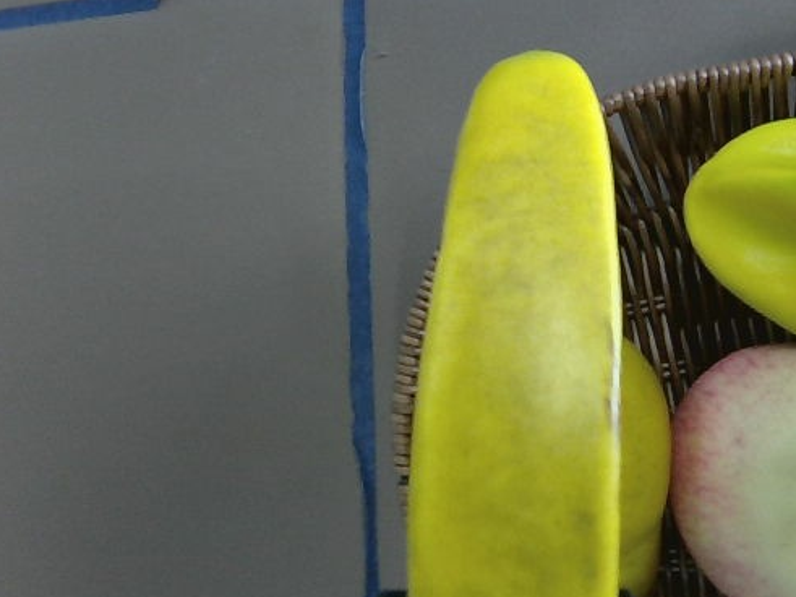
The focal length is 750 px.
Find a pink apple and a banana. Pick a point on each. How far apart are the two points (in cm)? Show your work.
Pink apple: pixel (791, 451), depth ≈ 19.3 cm
Banana: pixel (514, 519), depth ≈ 9.9 cm
Difference in the image plane ≈ 8.4 cm
Depth difference = 19.3 - 9.9 = 9.4 cm
Total distance = √(difference in the image plane² + depth difference²) = √(8.4² + 9.4²) = 12.6 cm
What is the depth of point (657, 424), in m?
0.208
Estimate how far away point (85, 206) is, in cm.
33.8
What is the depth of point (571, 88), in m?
0.132
